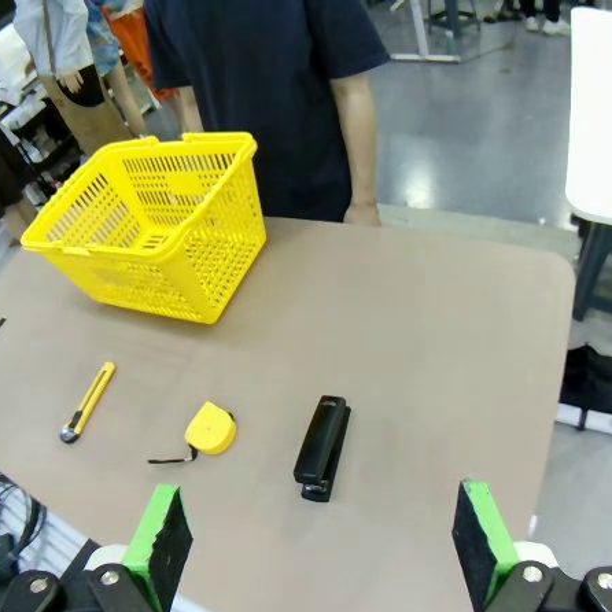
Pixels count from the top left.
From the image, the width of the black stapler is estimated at 4.0 centimeters.
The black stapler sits 53.4 centimeters from the camera.
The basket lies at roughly 91.1 centimeters from the camera.
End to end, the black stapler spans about 11.8 centimeters.
